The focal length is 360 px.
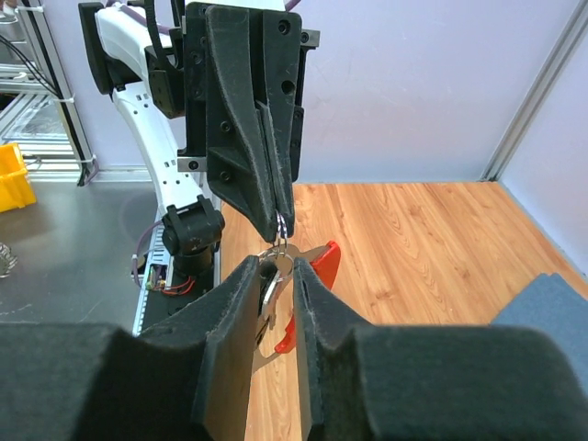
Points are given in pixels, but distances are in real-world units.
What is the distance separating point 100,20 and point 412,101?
63.2cm

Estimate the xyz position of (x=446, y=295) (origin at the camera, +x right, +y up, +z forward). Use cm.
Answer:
(28.1, -14.0, 64.5)

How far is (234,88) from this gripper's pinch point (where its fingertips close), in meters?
0.091

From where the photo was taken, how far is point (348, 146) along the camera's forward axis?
872 millimetres

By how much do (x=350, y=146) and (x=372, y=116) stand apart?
0.089 m

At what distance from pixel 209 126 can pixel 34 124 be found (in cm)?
98.1

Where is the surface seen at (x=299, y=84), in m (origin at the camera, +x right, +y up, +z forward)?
(0.005, 0.074, 0.199)

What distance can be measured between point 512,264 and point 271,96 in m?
0.720

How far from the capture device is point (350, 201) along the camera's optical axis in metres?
0.818

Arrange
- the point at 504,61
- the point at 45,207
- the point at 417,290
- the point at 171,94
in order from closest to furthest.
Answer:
the point at 171,94 < the point at 417,290 < the point at 45,207 < the point at 504,61

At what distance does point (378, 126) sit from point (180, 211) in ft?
1.749

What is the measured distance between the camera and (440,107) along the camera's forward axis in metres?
0.830

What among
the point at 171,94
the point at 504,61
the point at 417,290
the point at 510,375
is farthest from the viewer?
the point at 504,61

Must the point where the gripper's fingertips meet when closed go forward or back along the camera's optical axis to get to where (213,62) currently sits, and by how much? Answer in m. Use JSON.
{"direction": "forward", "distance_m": 0.027}

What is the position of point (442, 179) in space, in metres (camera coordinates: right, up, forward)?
(0.415, 0.106, 0.979)

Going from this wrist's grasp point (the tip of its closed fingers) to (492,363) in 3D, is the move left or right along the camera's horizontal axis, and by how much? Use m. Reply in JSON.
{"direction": "right", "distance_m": 0.024}

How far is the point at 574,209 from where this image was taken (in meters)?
0.749

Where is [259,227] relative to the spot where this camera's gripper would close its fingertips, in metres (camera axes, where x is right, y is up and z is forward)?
(-0.009, 0.015, 0.028)

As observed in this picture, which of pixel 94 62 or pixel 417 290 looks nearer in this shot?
pixel 94 62

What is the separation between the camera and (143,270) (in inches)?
24.58

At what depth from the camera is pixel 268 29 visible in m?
0.181

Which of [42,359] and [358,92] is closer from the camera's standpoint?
[42,359]

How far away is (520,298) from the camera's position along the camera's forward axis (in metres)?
0.632

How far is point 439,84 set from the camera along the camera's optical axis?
0.790 metres

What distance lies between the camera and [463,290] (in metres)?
0.656

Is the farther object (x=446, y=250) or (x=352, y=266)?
(x=446, y=250)

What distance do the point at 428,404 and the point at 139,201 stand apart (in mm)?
797
